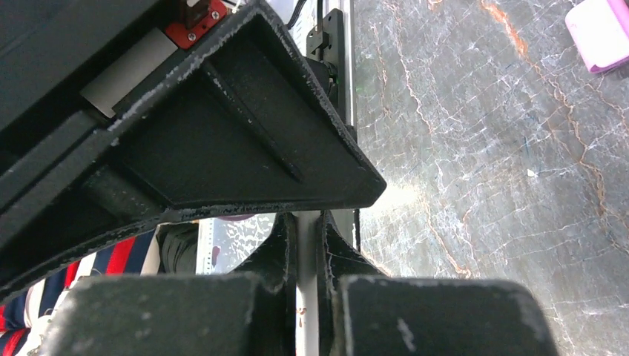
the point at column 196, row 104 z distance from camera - 0.089 m
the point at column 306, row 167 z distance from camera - 0.108 m
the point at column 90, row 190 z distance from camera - 0.076 m
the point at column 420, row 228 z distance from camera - 0.263 m
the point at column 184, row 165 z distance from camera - 0.089 m
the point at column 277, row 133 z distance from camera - 0.102 m
